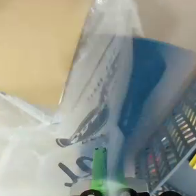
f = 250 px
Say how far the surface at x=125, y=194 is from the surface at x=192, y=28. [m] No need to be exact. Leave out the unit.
0.23
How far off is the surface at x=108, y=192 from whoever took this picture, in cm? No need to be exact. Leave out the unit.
11
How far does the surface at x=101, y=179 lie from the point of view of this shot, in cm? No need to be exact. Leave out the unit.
12
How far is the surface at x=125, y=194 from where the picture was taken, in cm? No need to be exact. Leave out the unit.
10
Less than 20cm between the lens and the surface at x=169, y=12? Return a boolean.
False
